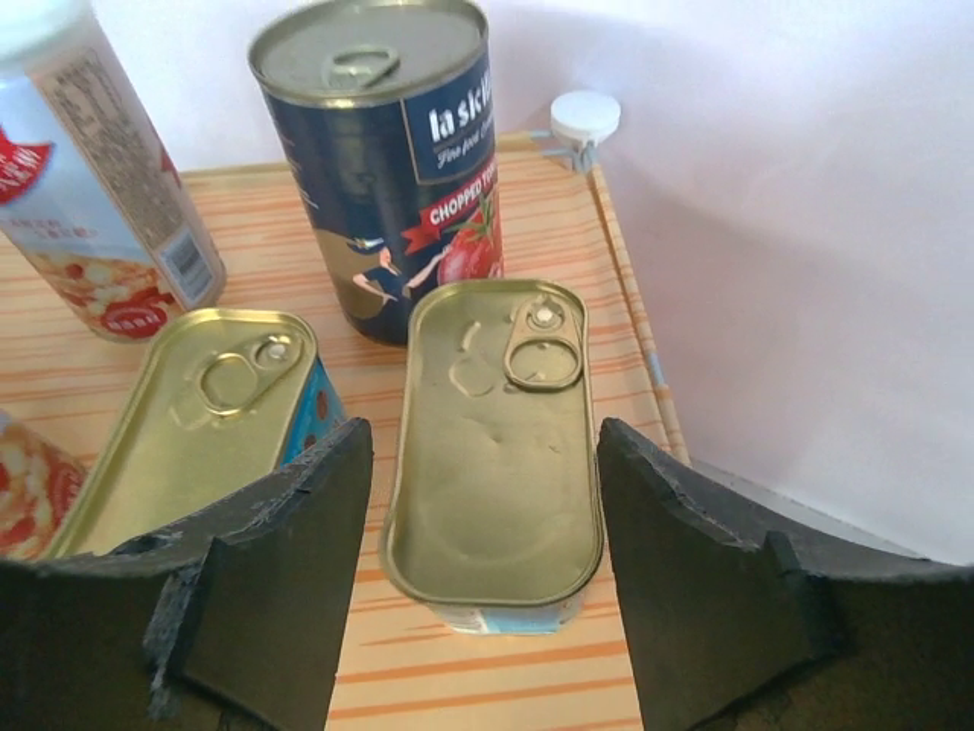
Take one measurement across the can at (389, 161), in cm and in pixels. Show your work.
Real size ≈ 6.8 cm
Edge pixels: (301, 195), (492, 123)
Size in pixels = √((492 - 301)² + (195 - 123)²) = 204 px
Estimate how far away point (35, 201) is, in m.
0.20
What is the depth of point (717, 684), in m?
0.07
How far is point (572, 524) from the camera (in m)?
0.15
